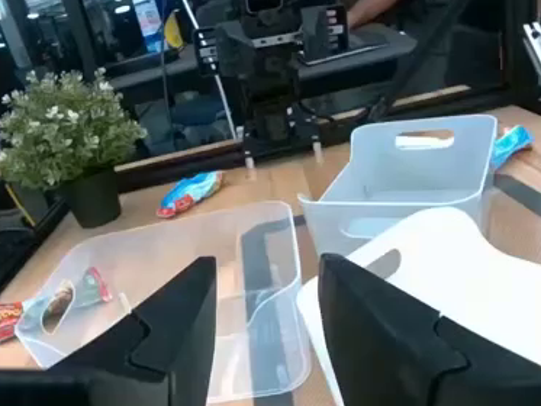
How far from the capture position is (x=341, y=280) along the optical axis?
9.3 centimetres

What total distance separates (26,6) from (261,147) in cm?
255.1

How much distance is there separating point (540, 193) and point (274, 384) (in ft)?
1.109

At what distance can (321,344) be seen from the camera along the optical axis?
260 millimetres

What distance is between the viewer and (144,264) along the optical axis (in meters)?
0.528

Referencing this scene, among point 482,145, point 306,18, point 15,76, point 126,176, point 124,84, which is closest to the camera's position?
point 482,145

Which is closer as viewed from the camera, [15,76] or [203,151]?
[203,151]

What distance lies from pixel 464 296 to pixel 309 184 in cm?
35.7

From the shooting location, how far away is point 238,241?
1.738 feet

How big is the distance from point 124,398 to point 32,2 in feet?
10.296

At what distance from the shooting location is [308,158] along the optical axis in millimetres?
734

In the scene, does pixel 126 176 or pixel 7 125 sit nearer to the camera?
pixel 7 125

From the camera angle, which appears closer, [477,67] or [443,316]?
[443,316]

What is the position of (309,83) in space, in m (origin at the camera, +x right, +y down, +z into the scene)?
(0.084, -0.268, 1.061)

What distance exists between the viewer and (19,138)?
0.569 metres

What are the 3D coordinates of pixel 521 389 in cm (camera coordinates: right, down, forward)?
(2.3, 1.7, 4.7)

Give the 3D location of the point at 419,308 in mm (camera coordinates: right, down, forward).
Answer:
(24, 17, 79)

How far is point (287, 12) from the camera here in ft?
1.860

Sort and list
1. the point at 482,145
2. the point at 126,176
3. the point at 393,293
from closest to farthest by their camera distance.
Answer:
the point at 393,293
the point at 482,145
the point at 126,176

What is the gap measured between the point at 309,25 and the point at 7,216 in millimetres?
2830

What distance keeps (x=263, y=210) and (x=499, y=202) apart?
254mm

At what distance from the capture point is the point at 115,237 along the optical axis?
1.996ft

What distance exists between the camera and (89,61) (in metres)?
1.082
